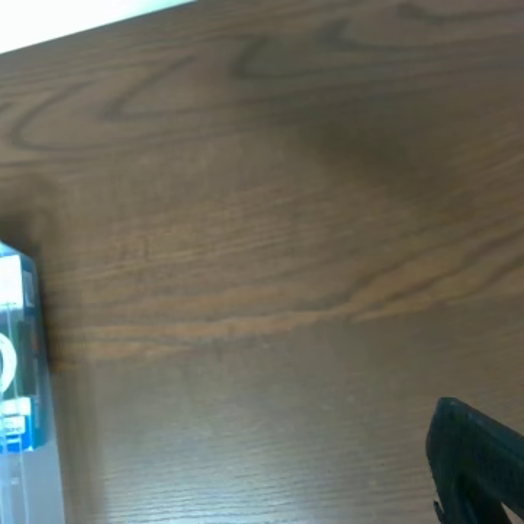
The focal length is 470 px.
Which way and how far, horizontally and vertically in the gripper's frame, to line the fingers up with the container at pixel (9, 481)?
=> left by 152 mm and down by 252 mm
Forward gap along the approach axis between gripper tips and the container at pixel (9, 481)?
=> 201 mm
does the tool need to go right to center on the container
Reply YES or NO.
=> NO
